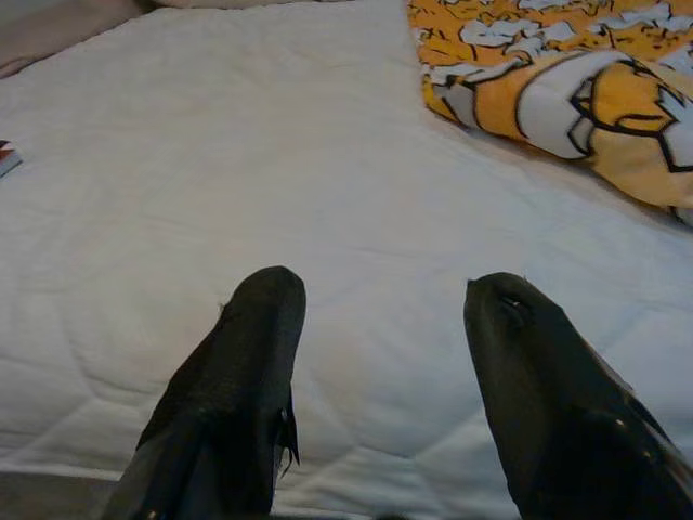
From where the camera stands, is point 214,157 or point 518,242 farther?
point 214,157

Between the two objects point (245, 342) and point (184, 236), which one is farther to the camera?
point (184, 236)

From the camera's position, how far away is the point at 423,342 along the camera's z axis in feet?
0.990

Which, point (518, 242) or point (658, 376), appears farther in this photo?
point (518, 242)

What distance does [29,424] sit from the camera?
317 millimetres

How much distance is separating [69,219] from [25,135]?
0.232m

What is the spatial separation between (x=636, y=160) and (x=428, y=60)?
38.3cm

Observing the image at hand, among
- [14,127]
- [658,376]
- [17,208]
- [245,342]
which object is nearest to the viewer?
[245,342]

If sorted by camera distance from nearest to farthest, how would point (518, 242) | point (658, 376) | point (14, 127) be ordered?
1. point (658, 376)
2. point (518, 242)
3. point (14, 127)

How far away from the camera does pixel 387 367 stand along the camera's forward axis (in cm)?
29.6

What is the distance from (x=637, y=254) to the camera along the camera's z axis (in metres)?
0.340

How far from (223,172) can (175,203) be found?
0.064 meters

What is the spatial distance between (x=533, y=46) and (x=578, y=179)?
1.267 feet

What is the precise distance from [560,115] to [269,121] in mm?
333

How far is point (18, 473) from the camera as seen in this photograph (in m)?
0.332

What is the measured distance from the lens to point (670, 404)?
0.276m

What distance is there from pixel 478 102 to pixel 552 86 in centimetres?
8.0

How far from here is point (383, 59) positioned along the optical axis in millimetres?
711

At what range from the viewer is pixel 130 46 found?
2.806 feet

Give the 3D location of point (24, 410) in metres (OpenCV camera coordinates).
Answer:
(-0.236, 0.106, 0.316)

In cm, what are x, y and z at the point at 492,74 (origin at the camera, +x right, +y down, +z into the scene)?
(15.4, -20.4, 47.1)

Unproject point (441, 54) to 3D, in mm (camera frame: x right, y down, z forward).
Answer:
(140, -318, 667)

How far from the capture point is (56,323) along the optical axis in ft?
1.073
